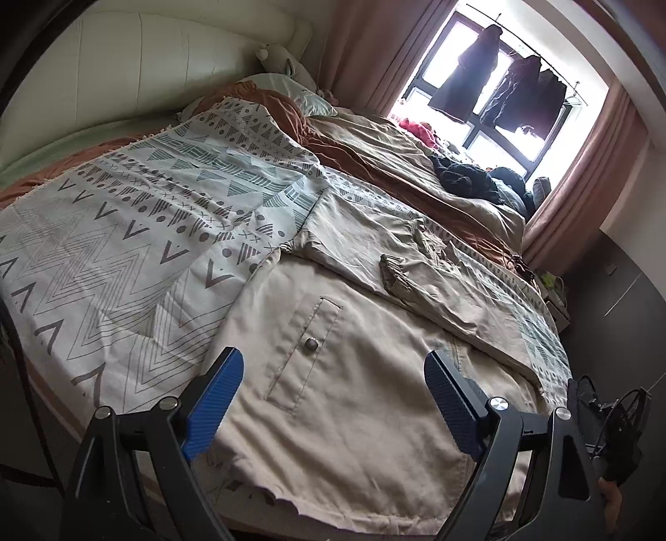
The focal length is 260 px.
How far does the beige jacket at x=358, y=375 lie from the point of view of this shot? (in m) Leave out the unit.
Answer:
0.270
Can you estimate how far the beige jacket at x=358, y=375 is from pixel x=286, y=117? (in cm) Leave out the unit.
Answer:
82.1
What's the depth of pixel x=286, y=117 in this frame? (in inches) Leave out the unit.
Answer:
28.6
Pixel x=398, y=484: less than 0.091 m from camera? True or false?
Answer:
False.
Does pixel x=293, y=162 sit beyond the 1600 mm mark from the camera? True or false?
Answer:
False.
